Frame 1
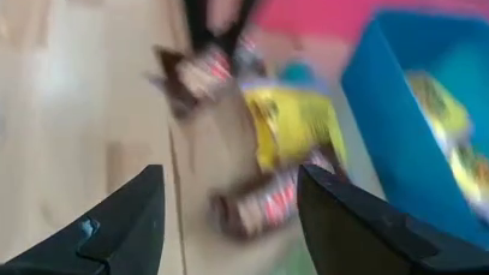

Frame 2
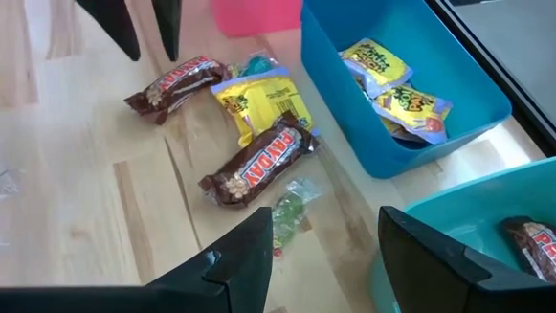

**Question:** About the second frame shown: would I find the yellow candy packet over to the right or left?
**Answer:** right

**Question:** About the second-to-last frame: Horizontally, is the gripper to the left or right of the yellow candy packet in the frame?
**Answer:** left

